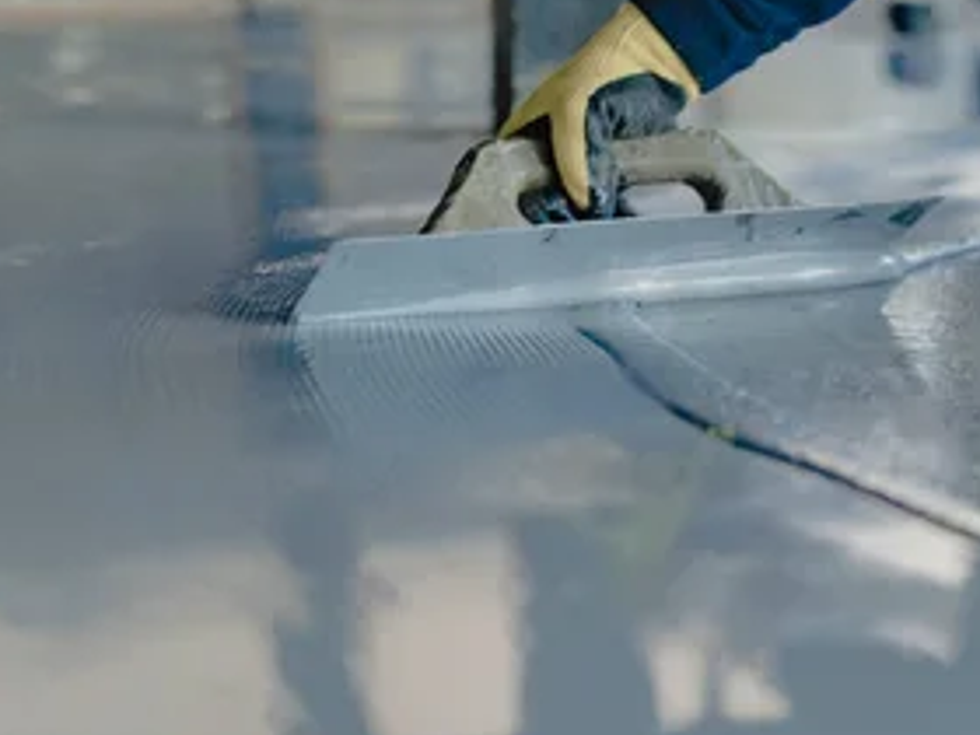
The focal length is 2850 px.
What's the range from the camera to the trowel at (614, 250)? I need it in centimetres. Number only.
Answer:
190.7
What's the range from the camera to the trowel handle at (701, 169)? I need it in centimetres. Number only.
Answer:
195.8
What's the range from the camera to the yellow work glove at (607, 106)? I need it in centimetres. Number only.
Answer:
191.4
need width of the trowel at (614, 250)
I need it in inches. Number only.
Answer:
4.1
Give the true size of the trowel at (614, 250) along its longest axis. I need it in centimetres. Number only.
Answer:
41.7
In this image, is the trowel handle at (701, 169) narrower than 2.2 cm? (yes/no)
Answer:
No
